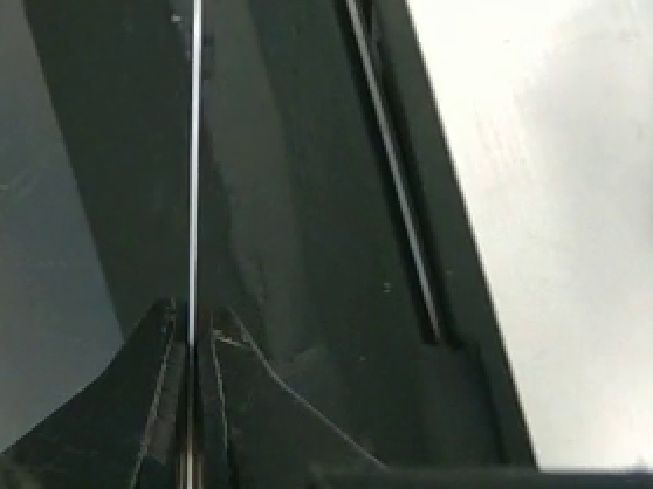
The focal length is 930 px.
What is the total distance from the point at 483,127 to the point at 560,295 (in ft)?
0.210

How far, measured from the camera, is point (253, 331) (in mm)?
377

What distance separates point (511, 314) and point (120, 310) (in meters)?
0.166

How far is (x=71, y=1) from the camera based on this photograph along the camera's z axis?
1.198 feet

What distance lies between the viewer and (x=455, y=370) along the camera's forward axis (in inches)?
13.96

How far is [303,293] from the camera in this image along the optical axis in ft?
1.196

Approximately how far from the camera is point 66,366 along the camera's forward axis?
418mm

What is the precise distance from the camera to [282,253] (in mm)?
363

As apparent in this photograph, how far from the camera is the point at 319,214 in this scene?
0.353 metres

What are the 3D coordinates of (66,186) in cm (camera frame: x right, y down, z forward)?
(-11.3, -2.5, 39.0)

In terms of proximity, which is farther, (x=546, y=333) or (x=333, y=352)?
(x=333, y=352)

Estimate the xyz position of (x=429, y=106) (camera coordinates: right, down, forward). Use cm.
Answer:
(3.5, -4.8, 32.8)

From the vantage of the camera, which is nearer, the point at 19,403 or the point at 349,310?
the point at 349,310

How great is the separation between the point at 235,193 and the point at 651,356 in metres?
0.160

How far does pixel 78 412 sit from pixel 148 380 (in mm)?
13

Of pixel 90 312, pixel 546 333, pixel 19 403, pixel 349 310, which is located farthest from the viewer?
pixel 19 403

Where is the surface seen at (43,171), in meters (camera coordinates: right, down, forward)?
(-0.124, -0.032, 0.393)

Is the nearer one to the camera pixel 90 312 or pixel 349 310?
pixel 349 310

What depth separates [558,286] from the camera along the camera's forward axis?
330mm

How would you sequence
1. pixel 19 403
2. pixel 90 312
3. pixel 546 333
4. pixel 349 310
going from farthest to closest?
pixel 19 403 → pixel 90 312 → pixel 349 310 → pixel 546 333

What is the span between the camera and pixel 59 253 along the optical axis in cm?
40.2

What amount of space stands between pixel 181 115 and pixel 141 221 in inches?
1.98

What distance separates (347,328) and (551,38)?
13.1 cm
